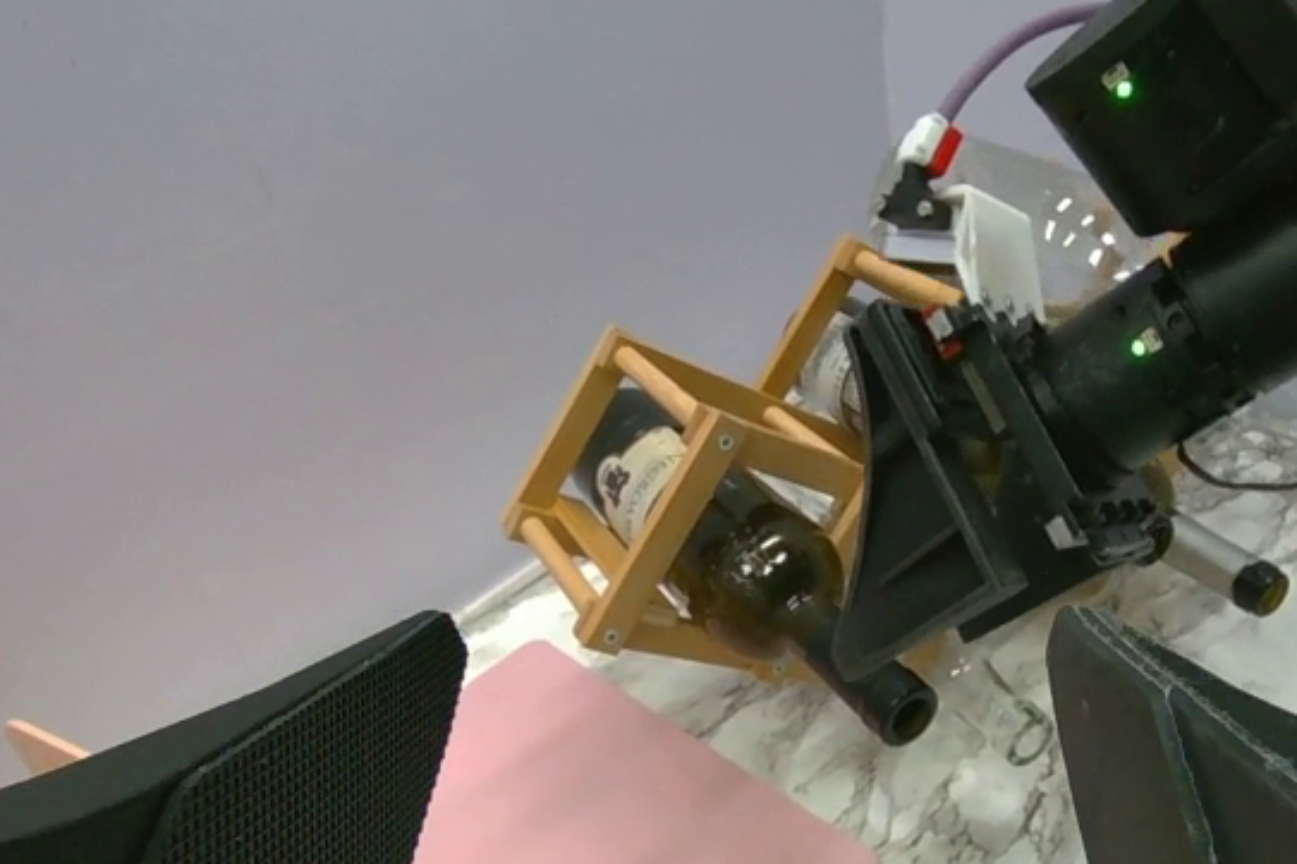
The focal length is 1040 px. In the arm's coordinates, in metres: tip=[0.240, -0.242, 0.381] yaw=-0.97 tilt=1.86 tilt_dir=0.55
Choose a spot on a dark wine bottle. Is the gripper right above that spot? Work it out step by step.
Dark wine bottle: at (752, 575)
Going straight down, the gripper lands: below the image
Offset right in the image ≈ -0.040 m
Offset up in the image ≈ 0.264 m
Image right, in the arm's axes = (cos(yaw), sin(yaw)) = (cos(-0.97), sin(-0.97)) = (0.565, -0.825)
Image up, in the arm's axes = (-sin(yaw), cos(yaw)) = (0.825, 0.565)
Move = offset right × image right + offset up × image up = -0.040 × (0.565, -0.825) + 0.264 × (0.825, 0.565) = (0.195, 0.182) m
Goal = tip + move = (0.240, -0.242) + (0.195, 0.182) = (0.435, -0.060) m
Length of the move = √(0.195² + 0.182²) = 0.267 m
Lined up (within 0.02 m)? 0.267 ≥ 0.02, so no
